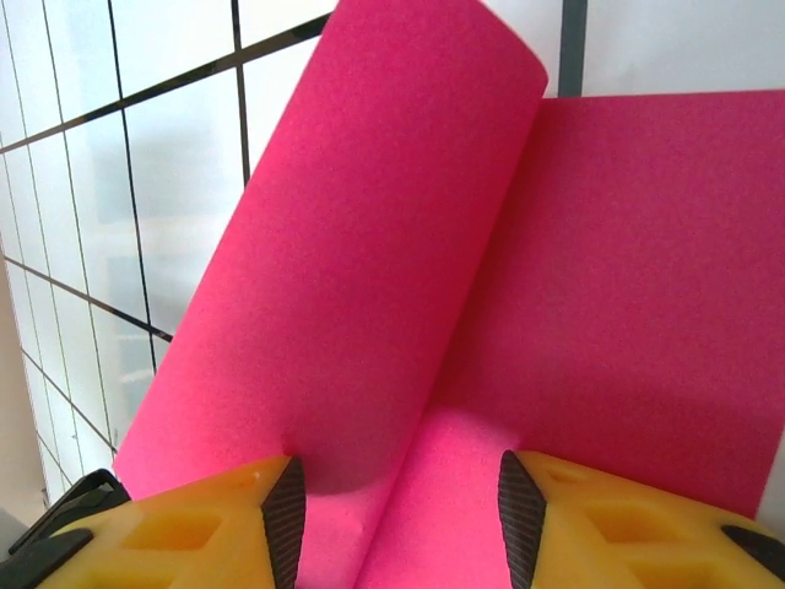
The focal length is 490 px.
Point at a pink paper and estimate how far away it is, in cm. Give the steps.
Position in the image: (307, 352)
Edges: (232, 218), (454, 325)
Size in pixels = sqrt((454 - 232)**2 + (325 - 218)**2) = 246 px
True size ~ 4.4 cm
Distance = focal length * true size / size in pixels = 490 * 4.4 / 246 = 8.8 cm
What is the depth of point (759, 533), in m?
0.06
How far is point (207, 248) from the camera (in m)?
0.17
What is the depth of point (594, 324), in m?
0.08
